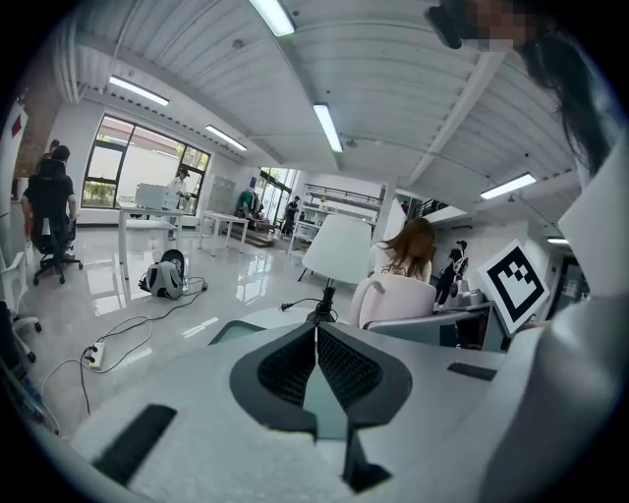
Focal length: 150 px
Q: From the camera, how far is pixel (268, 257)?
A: Relative to the camera, pixel (268, 257) sits at a depth of 10.9 feet.
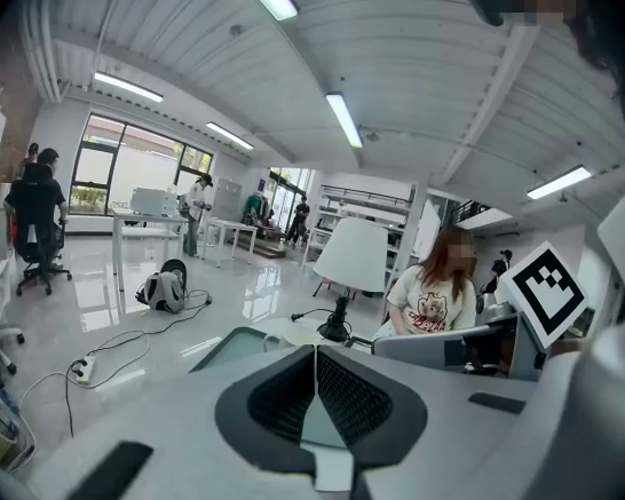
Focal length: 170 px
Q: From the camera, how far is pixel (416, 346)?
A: Relative to the camera, pixel (416, 346) sits at a depth of 0.4 feet.
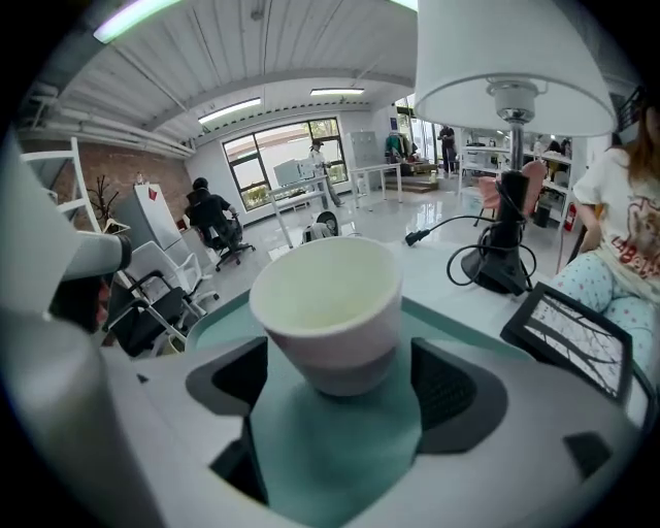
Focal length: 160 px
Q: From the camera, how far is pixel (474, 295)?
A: Relative to the camera, pixel (474, 295) sits at a depth of 0.5 feet.
